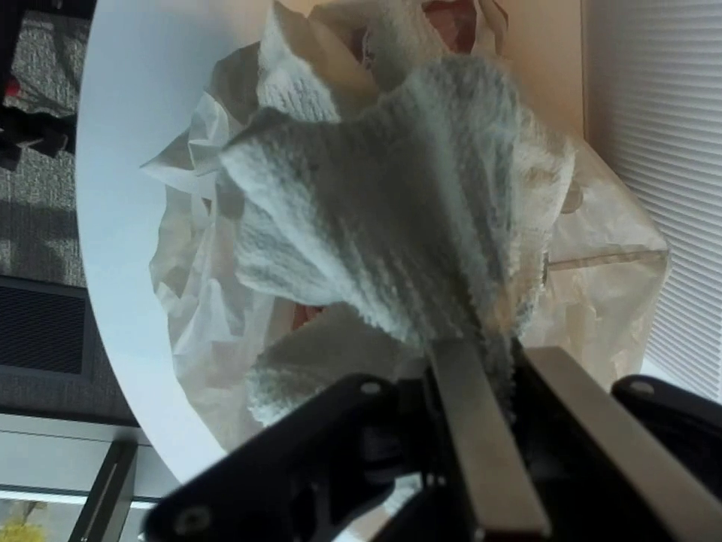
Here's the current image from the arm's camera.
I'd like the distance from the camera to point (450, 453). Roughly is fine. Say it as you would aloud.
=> Nine centimetres
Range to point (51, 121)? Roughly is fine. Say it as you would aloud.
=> Forty-three centimetres
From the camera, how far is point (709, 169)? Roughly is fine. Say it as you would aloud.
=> Thirty-three centimetres
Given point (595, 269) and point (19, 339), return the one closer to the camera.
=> Point (595, 269)
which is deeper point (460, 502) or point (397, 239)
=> Point (397, 239)
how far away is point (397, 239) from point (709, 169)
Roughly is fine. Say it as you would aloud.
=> Twenty-nine centimetres
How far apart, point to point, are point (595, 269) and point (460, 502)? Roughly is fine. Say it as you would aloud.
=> Twenty-six centimetres
